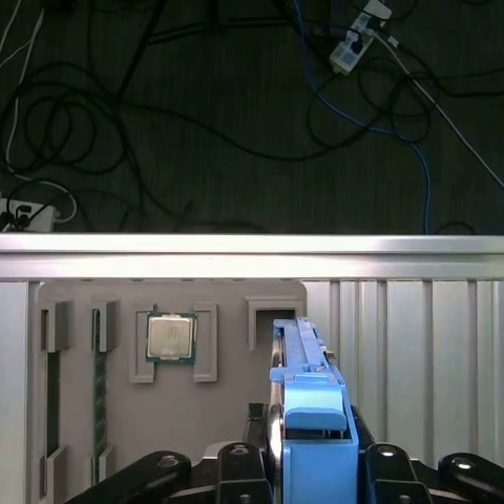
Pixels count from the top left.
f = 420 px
Q: camera to the processor chip distance pls
Round it. Reply in plain English.
A: Depth: 12 inches.
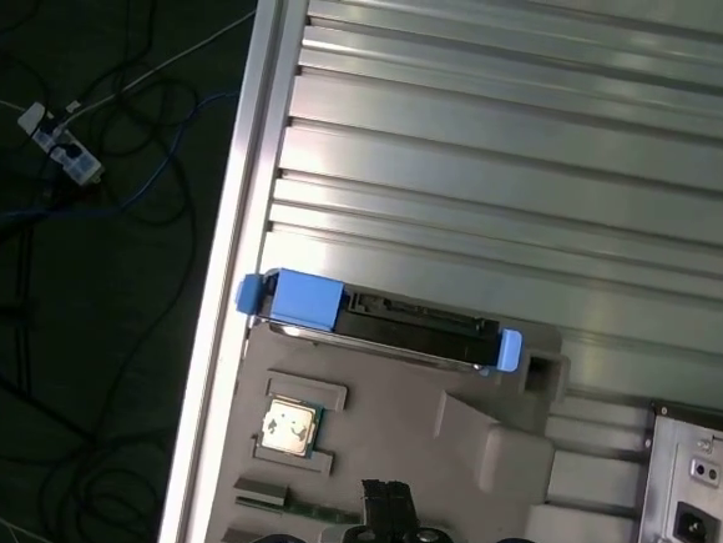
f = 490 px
Q: camera to the processor chip distance pls
Round it. Reply in plain English.
A: Depth: 13 inches.
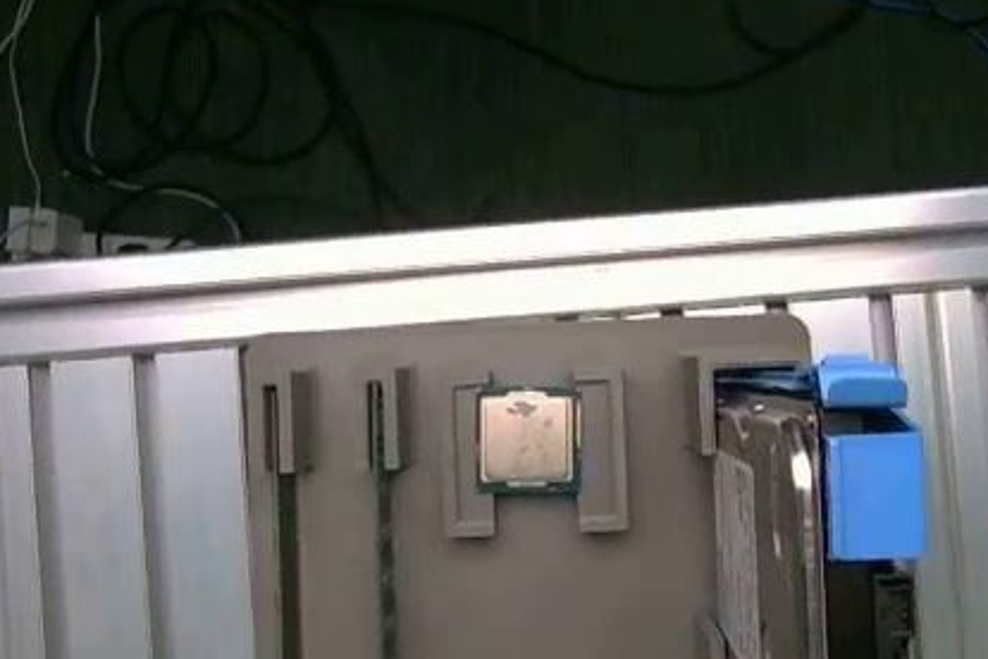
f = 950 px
Q: camera to the processor chip distance pls
Round it. Reply in plain English.
A: Depth: 13 inches.
